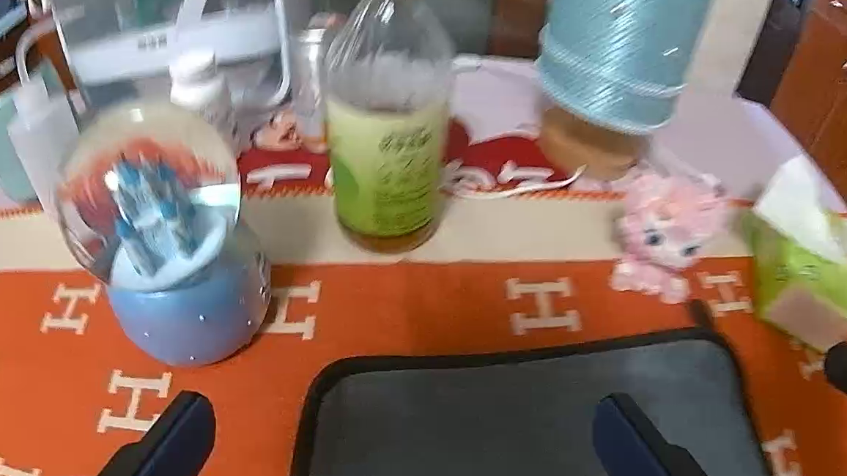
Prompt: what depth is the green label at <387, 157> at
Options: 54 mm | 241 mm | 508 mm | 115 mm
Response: 241 mm

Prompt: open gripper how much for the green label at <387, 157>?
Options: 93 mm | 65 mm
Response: 65 mm

